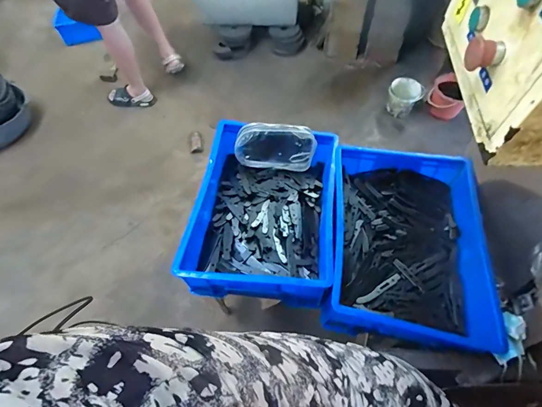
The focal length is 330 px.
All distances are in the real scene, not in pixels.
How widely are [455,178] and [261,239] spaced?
1.516 ft

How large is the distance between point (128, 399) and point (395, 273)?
65.7 centimetres

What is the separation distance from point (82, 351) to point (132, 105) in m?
2.04

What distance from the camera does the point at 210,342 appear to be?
0.632 ft

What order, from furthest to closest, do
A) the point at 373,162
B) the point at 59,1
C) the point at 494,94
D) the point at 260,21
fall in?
the point at 260,21 > the point at 59,1 > the point at 373,162 > the point at 494,94

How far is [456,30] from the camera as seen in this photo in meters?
0.50

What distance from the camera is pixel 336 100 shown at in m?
2.11

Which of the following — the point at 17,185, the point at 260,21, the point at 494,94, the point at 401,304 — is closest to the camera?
the point at 494,94

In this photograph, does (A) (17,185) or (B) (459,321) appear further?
(A) (17,185)

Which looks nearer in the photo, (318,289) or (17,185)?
(318,289)

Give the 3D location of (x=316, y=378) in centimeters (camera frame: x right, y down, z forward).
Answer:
(3.1, 12.0, 22.3)

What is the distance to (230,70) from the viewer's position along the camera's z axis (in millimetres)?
2123

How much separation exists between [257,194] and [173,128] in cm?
121.6

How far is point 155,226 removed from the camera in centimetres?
156.4

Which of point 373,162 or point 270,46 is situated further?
point 270,46

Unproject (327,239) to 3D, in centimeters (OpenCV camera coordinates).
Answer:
(11.4, 7.4, 66.5)

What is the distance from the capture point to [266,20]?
2075mm

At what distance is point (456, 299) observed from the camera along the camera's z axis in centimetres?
65.5

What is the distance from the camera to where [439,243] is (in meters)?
0.73

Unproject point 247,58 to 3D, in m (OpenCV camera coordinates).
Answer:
(-0.156, -0.952, 2.137)

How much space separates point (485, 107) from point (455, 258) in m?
0.39

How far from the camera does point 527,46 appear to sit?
345 mm

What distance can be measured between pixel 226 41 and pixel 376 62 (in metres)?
0.95
